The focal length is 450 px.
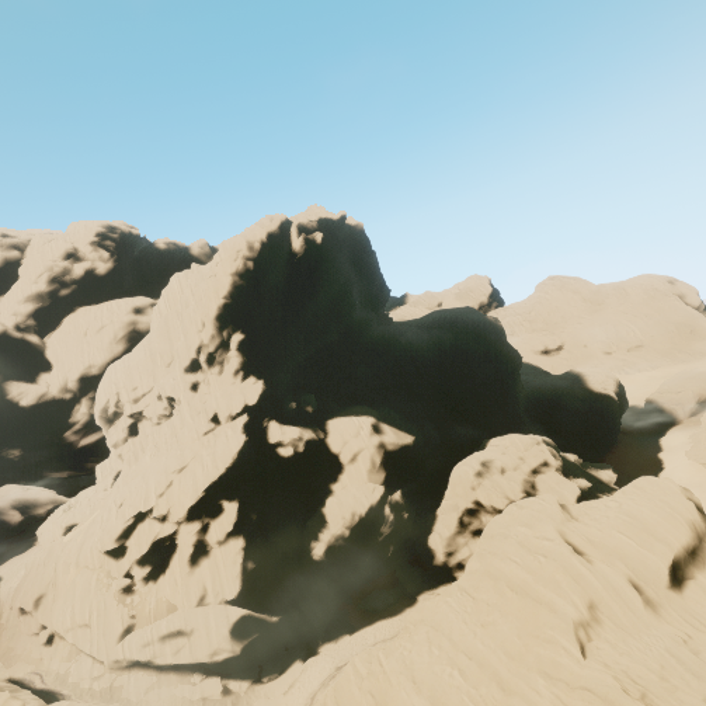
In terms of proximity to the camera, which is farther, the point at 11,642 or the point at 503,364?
the point at 503,364

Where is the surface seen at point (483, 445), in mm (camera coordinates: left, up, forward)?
(-15410, -11146, 53627)

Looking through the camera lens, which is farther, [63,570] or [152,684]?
[63,570]

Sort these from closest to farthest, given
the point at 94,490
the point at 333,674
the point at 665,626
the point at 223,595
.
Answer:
the point at 665,626 < the point at 333,674 < the point at 223,595 < the point at 94,490

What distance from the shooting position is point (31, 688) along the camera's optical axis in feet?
118

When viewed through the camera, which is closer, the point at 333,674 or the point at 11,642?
the point at 333,674

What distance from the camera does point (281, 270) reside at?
53777 millimetres

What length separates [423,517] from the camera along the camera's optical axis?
47306 mm

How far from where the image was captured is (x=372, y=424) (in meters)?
50.1

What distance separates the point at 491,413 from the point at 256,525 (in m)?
34.4

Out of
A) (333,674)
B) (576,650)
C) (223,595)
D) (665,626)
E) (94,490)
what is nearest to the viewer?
(576,650)

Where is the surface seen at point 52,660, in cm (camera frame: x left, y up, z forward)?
(2810, -2869, 3908)

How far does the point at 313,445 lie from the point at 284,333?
47.4 feet

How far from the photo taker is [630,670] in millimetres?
18652

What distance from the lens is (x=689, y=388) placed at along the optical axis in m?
72.0

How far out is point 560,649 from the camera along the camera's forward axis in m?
20.2

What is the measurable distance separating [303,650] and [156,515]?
745 inches

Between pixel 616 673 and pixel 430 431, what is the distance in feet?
120

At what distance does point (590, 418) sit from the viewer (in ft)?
217

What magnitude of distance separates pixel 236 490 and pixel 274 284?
79.2 feet

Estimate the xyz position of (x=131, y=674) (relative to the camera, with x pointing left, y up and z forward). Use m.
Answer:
(19.53, -28.22, 36.96)

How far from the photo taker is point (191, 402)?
5235 centimetres

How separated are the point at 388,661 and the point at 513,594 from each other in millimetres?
7927
